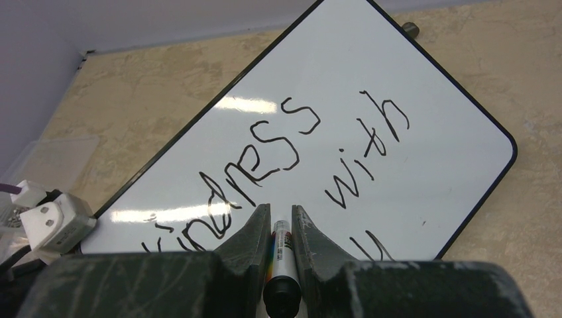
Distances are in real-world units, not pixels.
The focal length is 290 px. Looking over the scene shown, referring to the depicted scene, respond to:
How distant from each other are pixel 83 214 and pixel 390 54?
1.172 feet

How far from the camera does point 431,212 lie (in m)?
0.312

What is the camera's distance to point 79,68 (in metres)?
0.772

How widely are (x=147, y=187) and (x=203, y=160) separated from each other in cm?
5.9

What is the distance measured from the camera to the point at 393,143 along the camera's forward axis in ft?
1.040

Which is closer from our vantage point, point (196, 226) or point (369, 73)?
point (196, 226)

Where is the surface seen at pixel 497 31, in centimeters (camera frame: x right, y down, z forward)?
(33.9, -21.2, 45.7)

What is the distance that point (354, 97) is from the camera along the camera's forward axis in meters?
0.317

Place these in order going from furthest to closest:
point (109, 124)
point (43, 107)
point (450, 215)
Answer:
1. point (43, 107)
2. point (109, 124)
3. point (450, 215)

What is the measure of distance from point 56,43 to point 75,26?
0.258 ft

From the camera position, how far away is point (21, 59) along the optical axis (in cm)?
68.7

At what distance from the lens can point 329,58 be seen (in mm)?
318

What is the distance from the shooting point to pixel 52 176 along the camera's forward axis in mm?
596

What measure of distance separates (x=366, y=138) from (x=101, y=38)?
0.801m

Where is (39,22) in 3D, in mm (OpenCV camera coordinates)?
(-628, -357, 723)

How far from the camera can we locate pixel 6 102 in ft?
2.164

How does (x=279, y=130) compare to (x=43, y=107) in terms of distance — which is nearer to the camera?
(x=279, y=130)

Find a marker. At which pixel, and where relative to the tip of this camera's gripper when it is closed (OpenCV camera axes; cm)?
[280, 258], offset (0.0, 0.8, -4.5)
